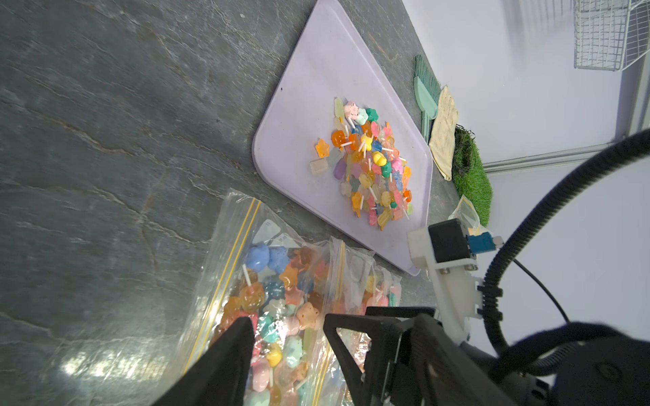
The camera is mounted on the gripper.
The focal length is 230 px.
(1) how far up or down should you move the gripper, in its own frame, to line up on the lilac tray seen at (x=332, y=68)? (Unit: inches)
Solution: Move the gripper 3.8 inches up.
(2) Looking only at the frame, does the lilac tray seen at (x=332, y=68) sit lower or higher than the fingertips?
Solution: In the frame, the lilac tray seen at (x=332, y=68) appears higher than the fingertips.
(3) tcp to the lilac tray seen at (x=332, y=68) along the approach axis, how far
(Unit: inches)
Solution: Roughly 11.4 inches.
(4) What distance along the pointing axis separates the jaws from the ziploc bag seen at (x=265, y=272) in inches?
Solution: 3.6 inches along the approach axis.
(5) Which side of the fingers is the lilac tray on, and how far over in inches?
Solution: 0.3 inches to the right, more or less.
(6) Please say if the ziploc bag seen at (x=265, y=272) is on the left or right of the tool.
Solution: Left, that's it.
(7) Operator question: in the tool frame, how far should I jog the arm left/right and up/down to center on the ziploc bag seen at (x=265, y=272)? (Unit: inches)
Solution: Move the gripper 2.2 inches to the left and 2.3 inches down.
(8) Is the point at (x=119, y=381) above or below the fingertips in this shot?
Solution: The point at (x=119, y=381) appears below the fingertips in the shot.
